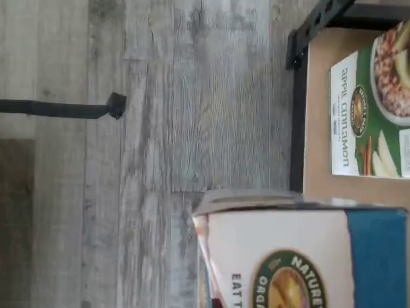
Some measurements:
**Question:** closer to camera: the tan shelf board @ (318, 126) or the green box @ (370, 118)?
**Answer:** the green box

**Question:** How far is the green box @ (370, 118) away from pixel (298, 188)?
**Answer:** 15.7 cm

**Question:** Under 30 cm from the camera, pixel (127, 197)? (Y/N)
**Answer:** N

**Question:** What is the direct line distance between pixel (302, 94) and the tan shelf board @ (318, 126)?
**Answer:** 5.0 cm

**Question:** Using depth, how far is pixel (127, 197) from pixel (7, 279)?
**Answer:** 19.2 cm

**Question:** Determine the distance from pixel (143, 40) to pixel (93, 255).
**Answer:** 30.0 cm

**Question:** From where this photo was taken, how far away is pixel (174, 98)?
**Answer:** 55.6 cm

**Question:** Checking: how far is pixel (143, 40) from my camera right now?
**Answer:** 56.0 cm

